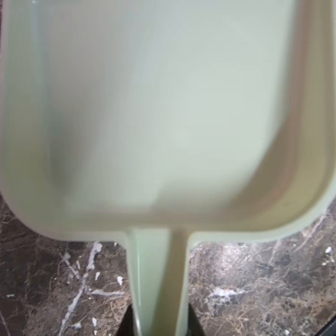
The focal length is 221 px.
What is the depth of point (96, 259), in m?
0.213
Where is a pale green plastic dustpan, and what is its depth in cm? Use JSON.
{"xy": [158, 102], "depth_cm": 10.0}
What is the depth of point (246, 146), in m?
0.093
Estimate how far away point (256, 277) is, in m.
0.192
